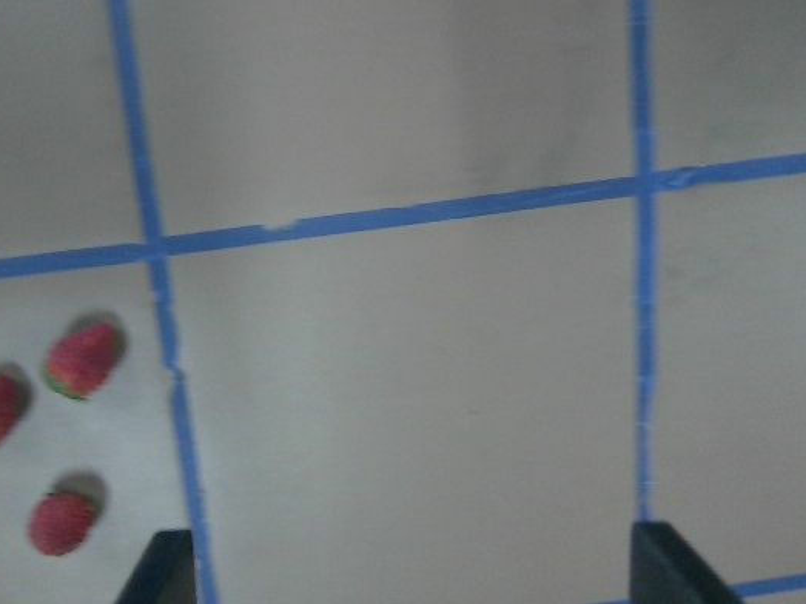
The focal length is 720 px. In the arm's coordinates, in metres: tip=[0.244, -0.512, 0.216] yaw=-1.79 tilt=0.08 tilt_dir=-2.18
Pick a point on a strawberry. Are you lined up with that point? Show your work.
Strawberry: at (82, 359)
Going straight down, the gripper lands at: (351, 345)
Offset right in the picture ≈ -0.128 m
Offset up in the picture ≈ 0.003 m
Picture right, in the arm's axes = (cos(yaw), sin(yaw)) = (cos(-1.79), sin(-1.79)) = (-0.217, -0.976)
Picture up, in the arm's axes = (-sin(yaw), cos(yaw)) = (0.976, -0.217)
Move = offset right · picture right + offset up · picture up = -0.128 · (-0.217, -0.976) + 0.003 · (0.976, -0.217) = (0.031, 0.124) m
Target = tip + move = (0.244, -0.512) + (0.031, 0.124) = (0.275, -0.388) m
Length of the move = √(0.031² + 0.124²) = 0.128 m
Lined up (within 0.02 m)? 0.128 ≥ 0.02, so no
